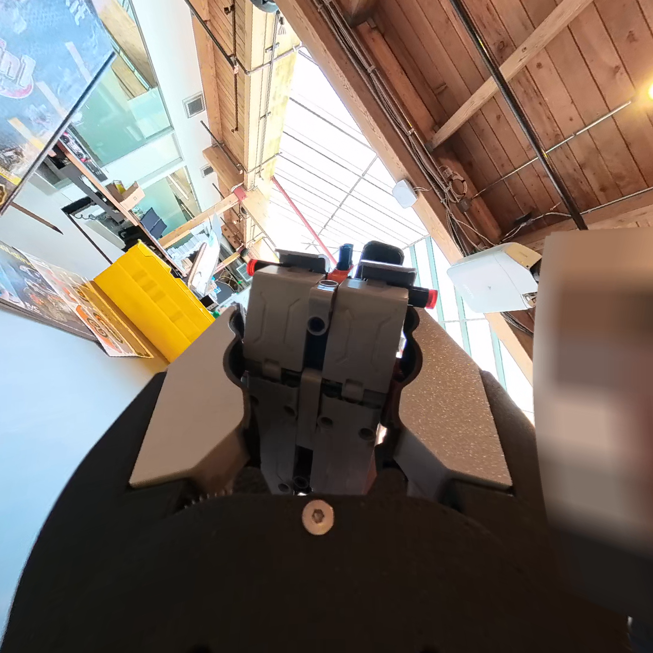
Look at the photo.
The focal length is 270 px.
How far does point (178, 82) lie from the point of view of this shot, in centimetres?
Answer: About 460.8 cm.
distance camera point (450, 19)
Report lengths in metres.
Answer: About 2.044 m.
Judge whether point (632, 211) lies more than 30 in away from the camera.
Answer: Yes.
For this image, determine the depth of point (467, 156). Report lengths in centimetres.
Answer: About 259.8 cm.
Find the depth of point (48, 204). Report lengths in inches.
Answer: About 23.1 in.
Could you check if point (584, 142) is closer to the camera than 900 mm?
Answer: No.
